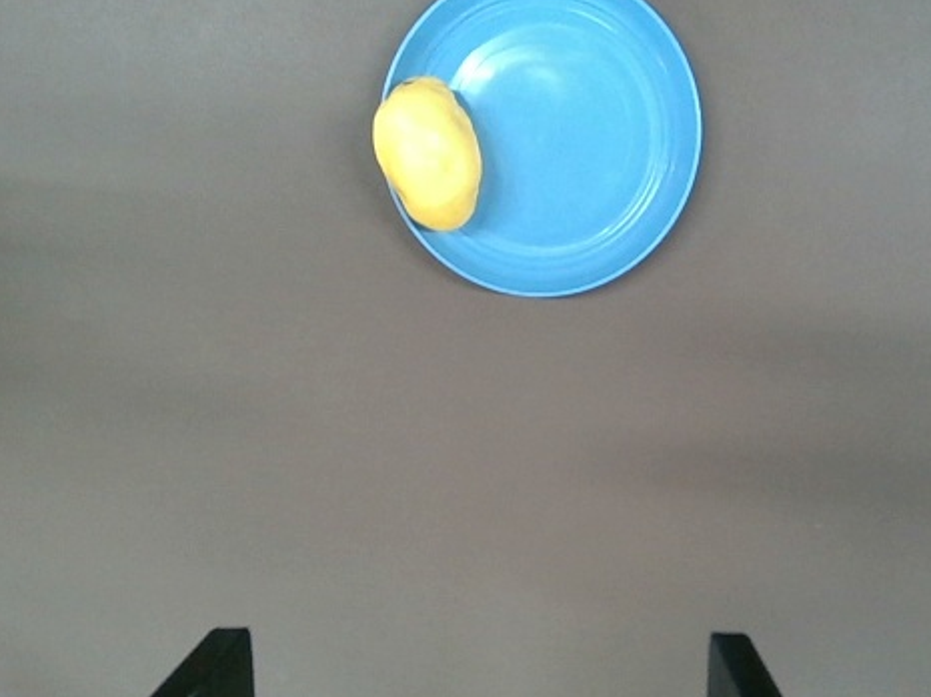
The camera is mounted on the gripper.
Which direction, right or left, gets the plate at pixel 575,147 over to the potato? Left.
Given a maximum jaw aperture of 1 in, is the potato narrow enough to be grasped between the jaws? No.
